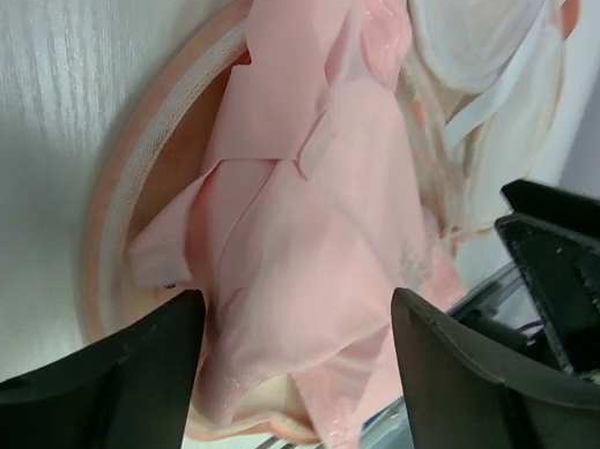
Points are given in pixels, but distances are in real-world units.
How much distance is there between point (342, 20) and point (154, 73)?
6.4 centimetres

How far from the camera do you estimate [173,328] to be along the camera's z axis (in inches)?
4.57

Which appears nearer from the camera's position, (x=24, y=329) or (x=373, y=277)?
(x=24, y=329)

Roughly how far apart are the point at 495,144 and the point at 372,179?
0.167 m

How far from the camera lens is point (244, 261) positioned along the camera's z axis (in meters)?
0.137

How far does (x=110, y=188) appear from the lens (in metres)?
0.132

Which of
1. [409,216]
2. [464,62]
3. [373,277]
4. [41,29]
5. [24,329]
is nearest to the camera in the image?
[41,29]

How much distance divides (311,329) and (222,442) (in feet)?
0.341

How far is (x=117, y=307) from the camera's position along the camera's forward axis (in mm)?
144

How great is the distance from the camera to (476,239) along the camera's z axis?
1.425 feet

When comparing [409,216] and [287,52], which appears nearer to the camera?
[287,52]

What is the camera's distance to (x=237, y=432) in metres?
0.221

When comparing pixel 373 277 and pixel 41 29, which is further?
pixel 373 277

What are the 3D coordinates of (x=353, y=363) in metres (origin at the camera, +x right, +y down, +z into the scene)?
(0.029, 0.077, 0.248)

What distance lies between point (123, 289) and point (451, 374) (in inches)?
4.09

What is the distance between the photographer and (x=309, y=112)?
132 mm

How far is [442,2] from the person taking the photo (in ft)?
0.737

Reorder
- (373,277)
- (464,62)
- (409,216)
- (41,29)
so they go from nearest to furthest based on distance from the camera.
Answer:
(41,29) < (373,277) < (409,216) < (464,62)

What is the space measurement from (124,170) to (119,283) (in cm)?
3.7

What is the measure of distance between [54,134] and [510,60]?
25.5cm

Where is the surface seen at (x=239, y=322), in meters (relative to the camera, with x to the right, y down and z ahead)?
(-0.019, 0.031, 0.140)

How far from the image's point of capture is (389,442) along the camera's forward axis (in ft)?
1.446

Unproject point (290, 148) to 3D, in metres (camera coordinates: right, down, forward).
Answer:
(-0.003, -0.022, 0.132)
